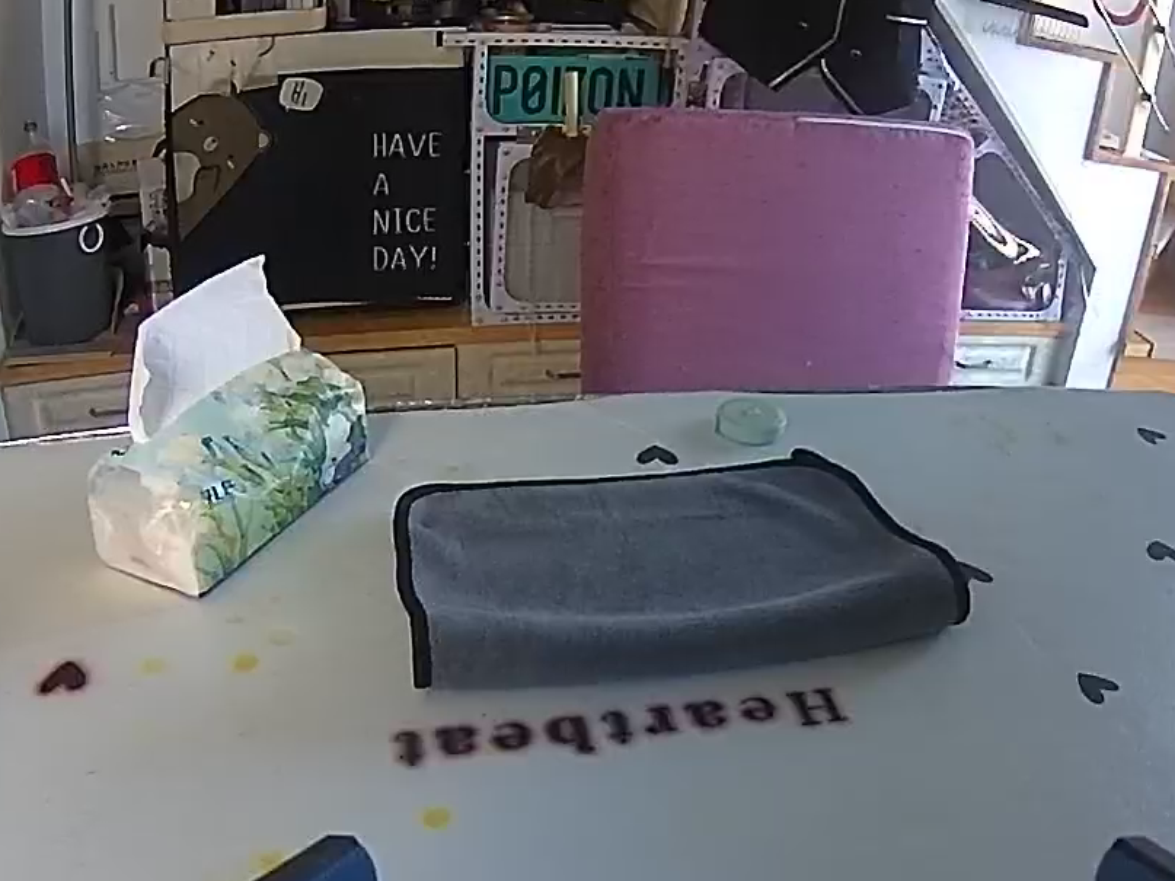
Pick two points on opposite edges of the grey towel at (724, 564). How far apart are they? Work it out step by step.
True size ~ 29.9 cm
Edge pixels: (400, 594), (937, 545)
Apparent size = sqrt((937 - 400)**2 + (594 - 545)**2) = 539 px
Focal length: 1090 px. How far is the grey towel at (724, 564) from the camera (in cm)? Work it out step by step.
Distance = focal length * true size / apparent size = 1090 * 29.9 / 539 = 60.5 cm
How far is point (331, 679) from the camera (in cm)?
51.7
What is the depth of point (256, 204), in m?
1.902
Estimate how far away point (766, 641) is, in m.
0.562
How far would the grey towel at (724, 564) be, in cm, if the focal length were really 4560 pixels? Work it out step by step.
Distance = focal length * true size / apparent size = 4560 * 29.9 / 539 = 253.0 cm
